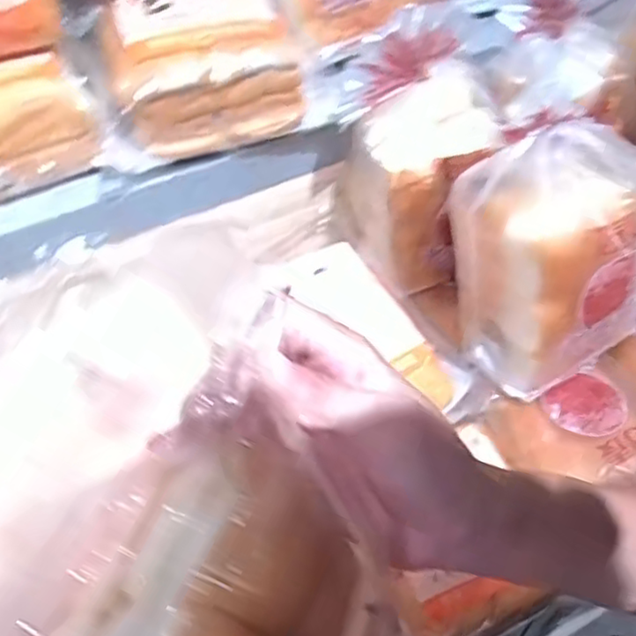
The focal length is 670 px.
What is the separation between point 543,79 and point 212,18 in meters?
0.28

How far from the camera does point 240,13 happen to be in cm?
56.9

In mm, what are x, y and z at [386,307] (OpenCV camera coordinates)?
(62, -8, 575)

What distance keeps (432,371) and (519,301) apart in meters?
0.09

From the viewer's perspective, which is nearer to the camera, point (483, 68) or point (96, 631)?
point (96, 631)

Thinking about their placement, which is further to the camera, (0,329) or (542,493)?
(0,329)

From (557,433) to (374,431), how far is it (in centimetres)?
36.1

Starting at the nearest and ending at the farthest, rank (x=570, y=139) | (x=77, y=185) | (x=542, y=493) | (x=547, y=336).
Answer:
(x=542, y=493) → (x=570, y=139) → (x=547, y=336) → (x=77, y=185)

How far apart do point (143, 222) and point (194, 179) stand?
6.2 cm

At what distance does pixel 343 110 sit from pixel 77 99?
0.661 ft

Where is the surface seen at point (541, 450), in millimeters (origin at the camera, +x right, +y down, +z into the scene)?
(195, 116, 556)

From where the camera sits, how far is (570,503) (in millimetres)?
309

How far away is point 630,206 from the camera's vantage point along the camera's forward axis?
47.5 cm

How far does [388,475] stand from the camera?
25.5 cm

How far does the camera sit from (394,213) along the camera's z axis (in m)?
0.60

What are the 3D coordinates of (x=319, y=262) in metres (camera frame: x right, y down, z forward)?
(0.006, -0.046, 0.595)

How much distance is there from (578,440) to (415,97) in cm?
32.1

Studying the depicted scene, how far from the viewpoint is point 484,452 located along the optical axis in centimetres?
57.7

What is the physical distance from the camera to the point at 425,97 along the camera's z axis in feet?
1.88

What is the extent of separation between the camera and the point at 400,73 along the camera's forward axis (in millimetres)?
560

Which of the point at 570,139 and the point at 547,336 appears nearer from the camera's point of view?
the point at 570,139

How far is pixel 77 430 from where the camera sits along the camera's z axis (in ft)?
1.82

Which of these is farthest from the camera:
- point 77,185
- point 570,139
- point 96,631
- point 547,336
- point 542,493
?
point 77,185
